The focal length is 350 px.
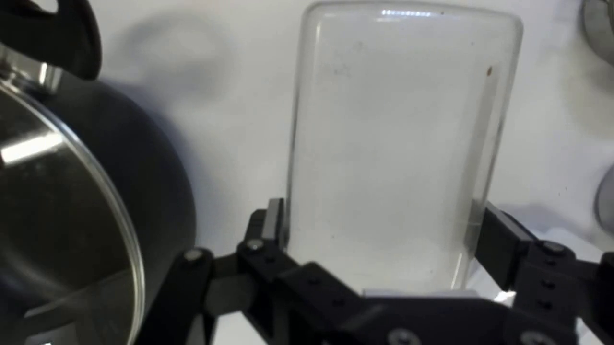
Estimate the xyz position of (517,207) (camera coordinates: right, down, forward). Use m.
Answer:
(0.163, 0.026, 0.275)

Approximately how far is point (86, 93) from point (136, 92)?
2.18 inches

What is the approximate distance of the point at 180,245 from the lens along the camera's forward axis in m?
0.268

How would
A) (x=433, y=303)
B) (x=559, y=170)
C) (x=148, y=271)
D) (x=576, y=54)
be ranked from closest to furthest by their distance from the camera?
(x=433, y=303), (x=148, y=271), (x=576, y=54), (x=559, y=170)

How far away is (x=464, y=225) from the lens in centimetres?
18.4

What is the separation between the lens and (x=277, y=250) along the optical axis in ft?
0.379

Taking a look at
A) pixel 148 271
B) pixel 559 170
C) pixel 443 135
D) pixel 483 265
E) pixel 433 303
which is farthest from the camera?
pixel 559 170

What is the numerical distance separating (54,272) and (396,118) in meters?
0.344

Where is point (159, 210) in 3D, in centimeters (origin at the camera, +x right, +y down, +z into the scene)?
(-10.0, 2.4, 23.6)

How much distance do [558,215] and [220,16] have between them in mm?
300

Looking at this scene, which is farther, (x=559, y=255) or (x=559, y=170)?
(x=559, y=170)

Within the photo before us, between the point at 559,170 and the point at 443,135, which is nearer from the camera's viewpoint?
the point at 443,135

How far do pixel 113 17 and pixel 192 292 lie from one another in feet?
0.874

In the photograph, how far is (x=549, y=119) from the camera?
0.835 feet

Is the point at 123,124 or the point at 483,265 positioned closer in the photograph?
the point at 483,265

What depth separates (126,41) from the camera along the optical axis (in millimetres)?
279

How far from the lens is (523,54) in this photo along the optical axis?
24.5 centimetres

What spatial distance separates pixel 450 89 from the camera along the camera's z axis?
17.0 centimetres

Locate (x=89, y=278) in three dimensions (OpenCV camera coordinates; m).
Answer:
(-0.202, 0.096, 0.325)

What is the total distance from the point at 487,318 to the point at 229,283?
7.3 cm

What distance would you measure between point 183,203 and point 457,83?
0.703 feet

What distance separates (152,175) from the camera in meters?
0.241

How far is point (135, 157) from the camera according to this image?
0.763ft
